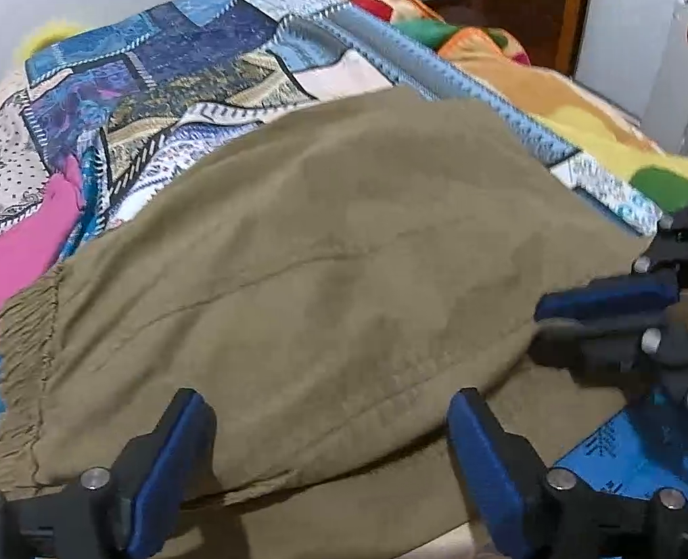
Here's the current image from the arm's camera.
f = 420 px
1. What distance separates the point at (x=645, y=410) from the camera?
Its depth is about 4.9 inches.
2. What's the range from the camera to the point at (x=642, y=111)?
About 41.1 inches.
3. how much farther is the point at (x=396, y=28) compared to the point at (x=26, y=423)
by 13.8 inches
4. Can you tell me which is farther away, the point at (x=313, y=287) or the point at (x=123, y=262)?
It would be the point at (x=123, y=262).
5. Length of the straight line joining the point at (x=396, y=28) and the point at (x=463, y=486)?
Approximately 21.2 inches.
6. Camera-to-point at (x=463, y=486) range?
I'd estimate 4.5 inches.
